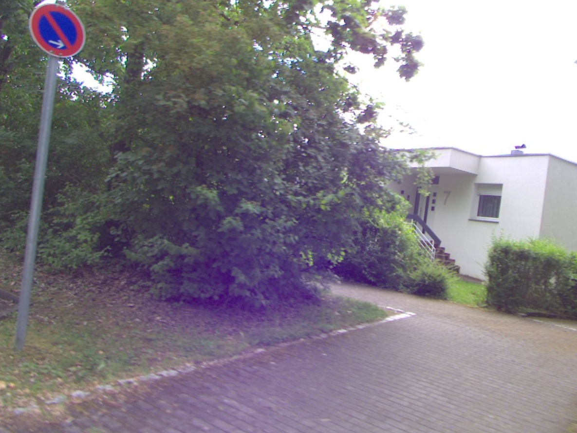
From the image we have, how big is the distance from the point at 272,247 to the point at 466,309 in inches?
196

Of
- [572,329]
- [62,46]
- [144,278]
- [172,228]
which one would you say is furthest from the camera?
[572,329]

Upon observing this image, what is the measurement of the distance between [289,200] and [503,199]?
1172cm

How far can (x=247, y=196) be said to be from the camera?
5661 mm

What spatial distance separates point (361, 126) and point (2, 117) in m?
8.14

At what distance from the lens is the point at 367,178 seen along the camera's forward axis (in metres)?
8.54

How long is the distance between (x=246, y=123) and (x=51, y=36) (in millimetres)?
1867

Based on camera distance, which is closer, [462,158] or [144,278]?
[144,278]

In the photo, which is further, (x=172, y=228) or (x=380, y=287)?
(x=380, y=287)

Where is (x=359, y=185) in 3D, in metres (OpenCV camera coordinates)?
(1.07, -0.45, 7.09)

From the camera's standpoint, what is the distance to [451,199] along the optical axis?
666 inches

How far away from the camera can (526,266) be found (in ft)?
30.3

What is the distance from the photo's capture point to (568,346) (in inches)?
268

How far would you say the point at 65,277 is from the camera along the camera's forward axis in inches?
284

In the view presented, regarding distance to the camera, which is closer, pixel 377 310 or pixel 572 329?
pixel 377 310

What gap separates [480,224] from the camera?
51.7 ft

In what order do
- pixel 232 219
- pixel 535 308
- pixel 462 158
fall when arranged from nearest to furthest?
1. pixel 232 219
2. pixel 535 308
3. pixel 462 158

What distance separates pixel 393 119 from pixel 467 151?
8.36 metres

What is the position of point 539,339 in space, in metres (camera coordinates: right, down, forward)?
(3.76, 1.78, 6.85)

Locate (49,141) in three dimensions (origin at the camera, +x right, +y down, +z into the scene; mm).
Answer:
(-4179, -1276, 8927)

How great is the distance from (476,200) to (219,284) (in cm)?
1260

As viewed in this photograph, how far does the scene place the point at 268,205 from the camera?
19.0 feet

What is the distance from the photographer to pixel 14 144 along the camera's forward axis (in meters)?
8.86
